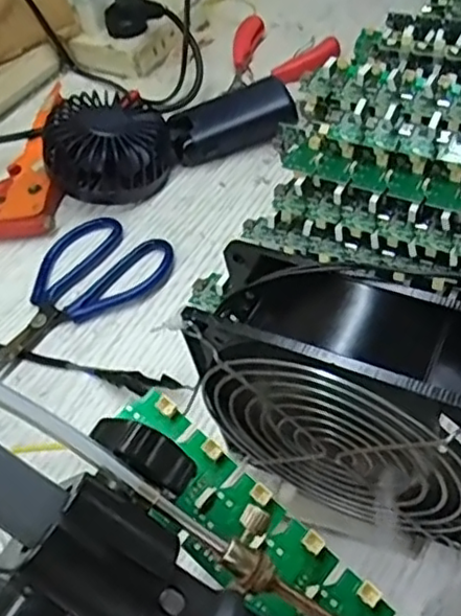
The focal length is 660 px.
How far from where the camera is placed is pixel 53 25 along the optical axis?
566mm

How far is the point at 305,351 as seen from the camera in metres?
0.217

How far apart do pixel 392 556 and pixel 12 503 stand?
193 mm

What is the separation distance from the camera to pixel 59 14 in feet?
1.848

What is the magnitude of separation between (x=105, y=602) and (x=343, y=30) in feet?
1.742

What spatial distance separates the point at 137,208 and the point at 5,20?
216 millimetres

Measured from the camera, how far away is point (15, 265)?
453 mm

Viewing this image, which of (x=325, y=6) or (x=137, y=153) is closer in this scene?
(x=137, y=153)

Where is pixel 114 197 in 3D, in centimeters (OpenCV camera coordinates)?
(-7.9, -7.7, 45.8)

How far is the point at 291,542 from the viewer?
0.218 m

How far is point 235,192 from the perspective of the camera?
464 millimetres

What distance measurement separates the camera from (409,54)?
395mm

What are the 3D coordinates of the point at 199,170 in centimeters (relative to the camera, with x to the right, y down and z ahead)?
(-2.3, -10.1, 48.2)

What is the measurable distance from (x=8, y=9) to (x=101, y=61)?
0.267 feet

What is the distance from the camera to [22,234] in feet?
1.506

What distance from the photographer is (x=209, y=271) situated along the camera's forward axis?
1.366 feet

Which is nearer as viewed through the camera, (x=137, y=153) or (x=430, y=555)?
(x=430, y=555)

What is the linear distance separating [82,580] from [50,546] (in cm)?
1.1

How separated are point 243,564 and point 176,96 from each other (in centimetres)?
43.1

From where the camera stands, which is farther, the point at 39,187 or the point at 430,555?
the point at 39,187

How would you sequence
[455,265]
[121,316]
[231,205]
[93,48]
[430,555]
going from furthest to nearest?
[93,48] > [231,205] > [121,316] > [455,265] > [430,555]

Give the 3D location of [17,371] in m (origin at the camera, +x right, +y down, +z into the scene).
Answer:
(-0.121, 0.035, 0.396)

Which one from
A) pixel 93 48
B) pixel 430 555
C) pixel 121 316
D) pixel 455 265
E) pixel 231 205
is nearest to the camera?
pixel 430 555
